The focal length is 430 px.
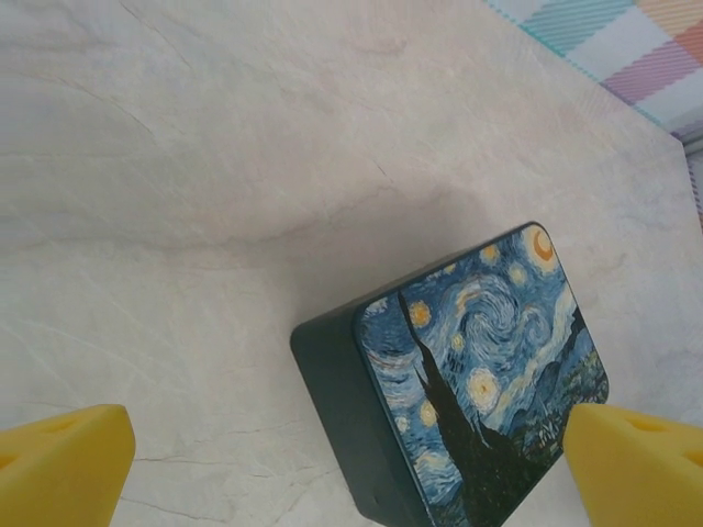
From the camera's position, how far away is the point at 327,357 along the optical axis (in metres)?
0.221

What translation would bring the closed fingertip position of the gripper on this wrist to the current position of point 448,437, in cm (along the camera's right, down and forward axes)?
(4.9, 4.8, 11.4)

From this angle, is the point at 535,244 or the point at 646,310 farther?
the point at 646,310

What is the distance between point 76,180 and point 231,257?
0.285 ft

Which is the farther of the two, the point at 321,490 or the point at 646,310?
the point at 646,310

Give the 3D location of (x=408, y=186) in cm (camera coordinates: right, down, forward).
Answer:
(5.0, -6.2, 33.9)

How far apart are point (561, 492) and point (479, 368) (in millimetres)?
203

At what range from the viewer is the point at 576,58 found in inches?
22.49

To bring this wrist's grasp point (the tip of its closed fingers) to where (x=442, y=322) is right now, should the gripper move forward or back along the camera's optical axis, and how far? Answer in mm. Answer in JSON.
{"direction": "forward", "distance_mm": 130}

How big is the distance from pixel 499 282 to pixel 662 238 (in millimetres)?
462

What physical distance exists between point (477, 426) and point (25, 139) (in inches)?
10.48

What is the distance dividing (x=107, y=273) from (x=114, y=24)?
5.83 inches

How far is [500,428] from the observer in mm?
226

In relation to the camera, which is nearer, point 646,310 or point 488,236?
point 488,236

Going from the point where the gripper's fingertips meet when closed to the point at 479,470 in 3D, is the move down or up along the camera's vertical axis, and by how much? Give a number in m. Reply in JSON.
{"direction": "down", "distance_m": 0.067}

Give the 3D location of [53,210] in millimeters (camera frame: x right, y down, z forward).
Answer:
(-142, -27, 208)

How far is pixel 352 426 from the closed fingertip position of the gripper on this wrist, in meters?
0.137

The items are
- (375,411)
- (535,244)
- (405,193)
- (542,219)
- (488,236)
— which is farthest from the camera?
(542,219)

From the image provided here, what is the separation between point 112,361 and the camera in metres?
0.206

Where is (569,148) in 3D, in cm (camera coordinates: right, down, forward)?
(25.9, -13.4, 49.3)

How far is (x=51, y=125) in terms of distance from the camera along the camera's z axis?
217 millimetres

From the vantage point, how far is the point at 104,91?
23.5 cm

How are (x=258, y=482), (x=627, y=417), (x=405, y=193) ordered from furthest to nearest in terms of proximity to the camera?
(x=405, y=193) > (x=258, y=482) > (x=627, y=417)

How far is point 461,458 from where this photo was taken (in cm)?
20.8

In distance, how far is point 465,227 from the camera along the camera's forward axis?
1.191 feet

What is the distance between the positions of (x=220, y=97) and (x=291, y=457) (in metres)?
0.221

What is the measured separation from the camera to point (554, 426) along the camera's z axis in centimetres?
24.8
